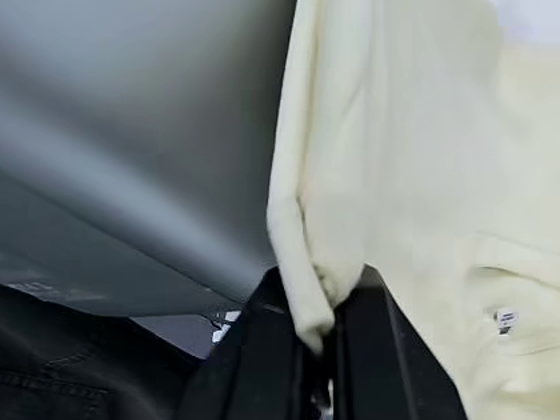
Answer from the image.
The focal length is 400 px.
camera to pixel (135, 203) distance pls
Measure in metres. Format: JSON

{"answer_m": 0.100}

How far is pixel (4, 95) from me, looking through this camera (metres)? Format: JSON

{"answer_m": 0.092}

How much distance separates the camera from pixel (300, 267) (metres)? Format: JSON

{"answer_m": 0.067}

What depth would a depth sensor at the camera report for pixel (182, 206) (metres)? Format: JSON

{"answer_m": 0.099}

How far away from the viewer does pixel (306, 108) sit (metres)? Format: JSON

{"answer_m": 0.082}

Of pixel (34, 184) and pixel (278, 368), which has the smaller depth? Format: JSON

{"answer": "pixel (278, 368)"}

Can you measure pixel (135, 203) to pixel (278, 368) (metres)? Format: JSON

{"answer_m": 0.058}

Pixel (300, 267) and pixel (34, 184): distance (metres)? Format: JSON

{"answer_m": 0.069}

